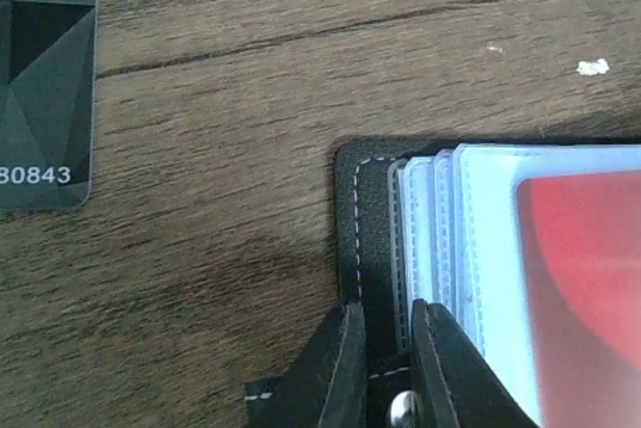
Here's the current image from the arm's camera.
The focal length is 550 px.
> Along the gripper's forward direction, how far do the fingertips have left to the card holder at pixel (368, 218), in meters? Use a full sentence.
The approach depth from the fingertips to the card holder at pixel (368, 218) is about 0.016 meters.
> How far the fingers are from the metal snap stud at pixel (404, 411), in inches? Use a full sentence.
The straight-line distance between the gripper tips and the metal snap stud at pixel (404, 411) is 0.5 inches.
